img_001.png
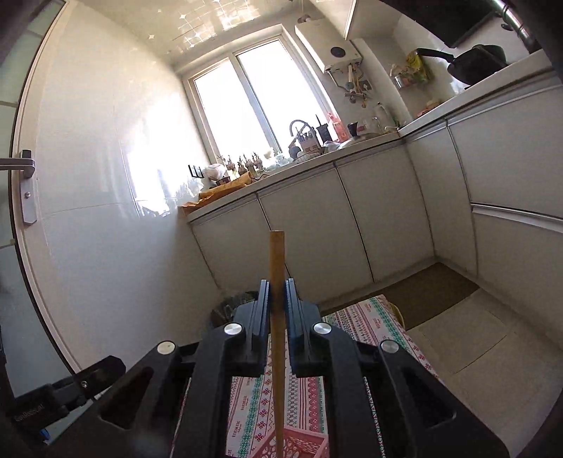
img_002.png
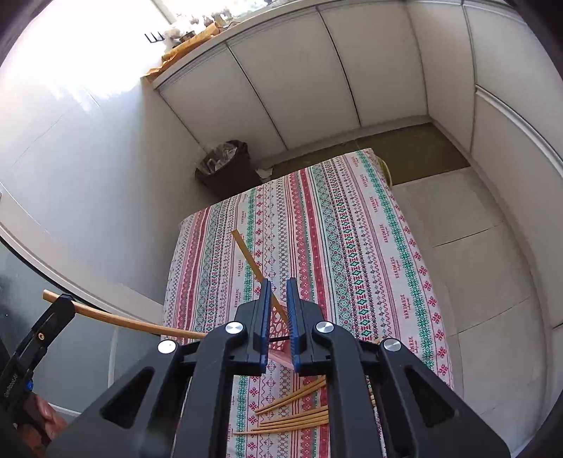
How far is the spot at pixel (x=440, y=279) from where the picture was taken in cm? 52.1 cm.
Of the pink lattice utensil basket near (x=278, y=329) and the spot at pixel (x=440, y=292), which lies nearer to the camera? The pink lattice utensil basket near (x=278, y=329).
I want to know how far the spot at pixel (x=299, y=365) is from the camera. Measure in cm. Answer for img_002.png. 6.4 cm.
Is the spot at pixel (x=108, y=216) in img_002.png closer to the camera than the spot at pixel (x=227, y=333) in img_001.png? No.
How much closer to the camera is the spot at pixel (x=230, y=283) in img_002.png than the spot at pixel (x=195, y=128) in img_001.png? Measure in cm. 115.0 cm.
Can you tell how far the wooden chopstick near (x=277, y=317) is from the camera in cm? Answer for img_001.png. 11.4 cm.
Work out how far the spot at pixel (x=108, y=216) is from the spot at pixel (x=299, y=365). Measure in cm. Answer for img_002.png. 67.8 cm.
